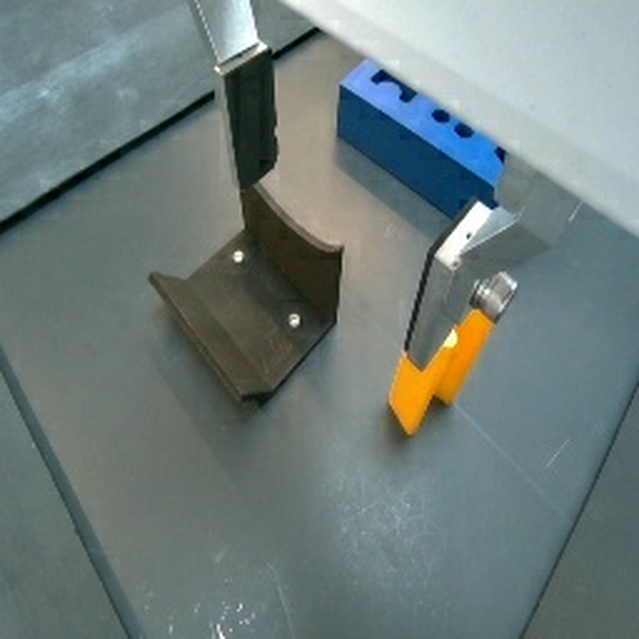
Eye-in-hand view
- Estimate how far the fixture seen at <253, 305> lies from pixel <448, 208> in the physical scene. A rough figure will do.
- Straight line: 21 centimeters.
